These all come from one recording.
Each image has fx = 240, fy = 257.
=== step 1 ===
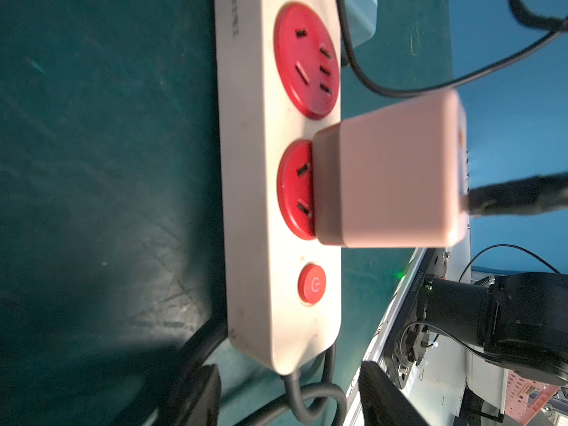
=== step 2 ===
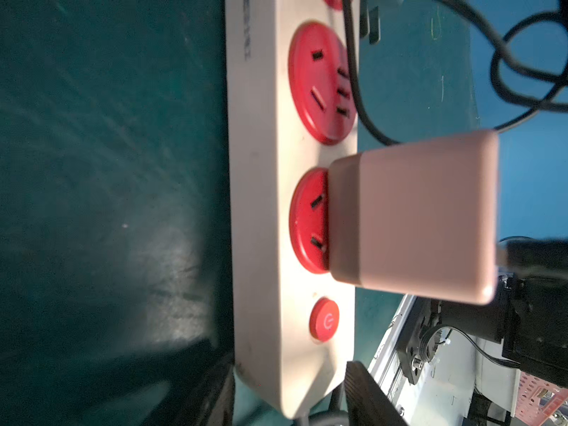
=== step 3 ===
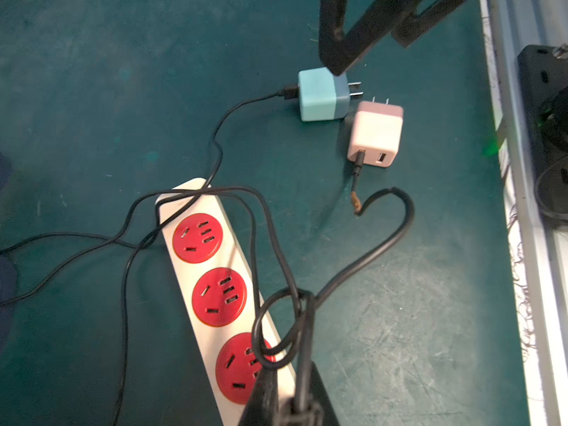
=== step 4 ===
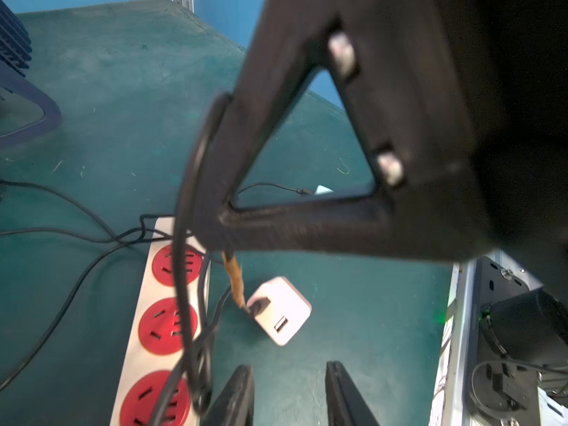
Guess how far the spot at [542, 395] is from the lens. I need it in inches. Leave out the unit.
8.8
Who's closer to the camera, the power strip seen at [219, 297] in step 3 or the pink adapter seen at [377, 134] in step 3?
power strip
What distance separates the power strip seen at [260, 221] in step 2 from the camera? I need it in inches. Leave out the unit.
3.3
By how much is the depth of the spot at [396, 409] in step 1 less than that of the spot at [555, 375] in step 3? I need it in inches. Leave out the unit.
3.6
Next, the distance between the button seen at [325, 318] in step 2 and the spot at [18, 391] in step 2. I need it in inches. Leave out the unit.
3.5
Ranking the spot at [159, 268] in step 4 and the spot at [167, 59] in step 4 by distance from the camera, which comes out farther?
spot at [167, 59] in step 4
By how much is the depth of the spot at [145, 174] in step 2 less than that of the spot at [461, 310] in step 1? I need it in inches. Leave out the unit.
6.6
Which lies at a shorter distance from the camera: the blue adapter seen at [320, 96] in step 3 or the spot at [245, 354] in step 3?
spot at [245, 354] in step 3
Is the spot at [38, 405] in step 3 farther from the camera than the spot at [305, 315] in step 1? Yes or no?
Yes.
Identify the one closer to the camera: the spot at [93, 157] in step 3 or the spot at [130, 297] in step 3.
spot at [130, 297] in step 3
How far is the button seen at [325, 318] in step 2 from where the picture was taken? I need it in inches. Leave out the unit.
3.5
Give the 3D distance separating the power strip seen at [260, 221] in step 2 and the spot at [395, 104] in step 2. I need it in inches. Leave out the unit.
6.4
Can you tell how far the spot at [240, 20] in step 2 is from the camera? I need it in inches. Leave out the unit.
3.3
